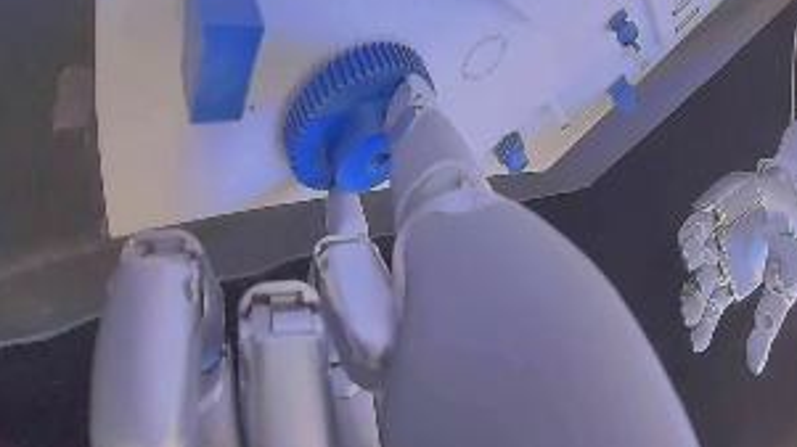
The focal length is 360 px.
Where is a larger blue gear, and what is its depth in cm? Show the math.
Pixel: (334, 128)
Edges: (318, 188), (383, 43)
Size in pixels = sqrt((383 - 318)**2 + (188 - 43)**2) = 159 px
Real size ~ 5.2 cm
Depth = focal length * real size / size in pixels = 360 * 5.2 / 159 = 11.8 cm
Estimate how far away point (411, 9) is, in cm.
10.8
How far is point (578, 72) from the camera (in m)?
0.226
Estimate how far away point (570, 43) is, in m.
0.184
